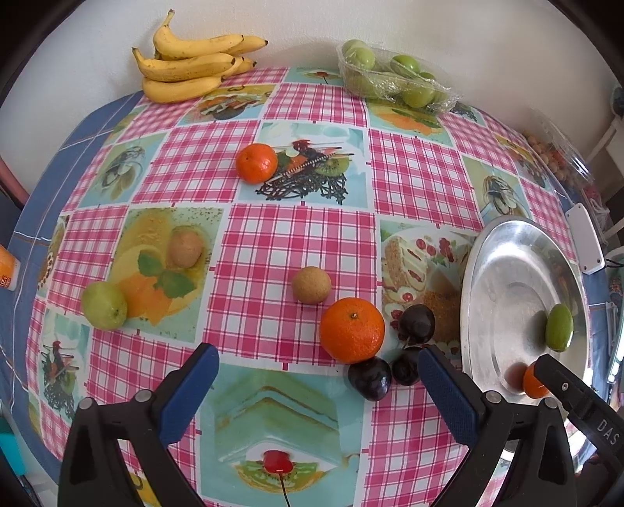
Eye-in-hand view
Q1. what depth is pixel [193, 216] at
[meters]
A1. Depth: 0.189 meters.

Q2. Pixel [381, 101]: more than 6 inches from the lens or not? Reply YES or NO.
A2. YES

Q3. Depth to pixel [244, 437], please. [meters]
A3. Estimated at 0.132 meters.

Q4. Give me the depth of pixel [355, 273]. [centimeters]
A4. 17.9 centimeters or so.

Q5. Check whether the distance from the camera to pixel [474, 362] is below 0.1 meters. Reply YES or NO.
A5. NO

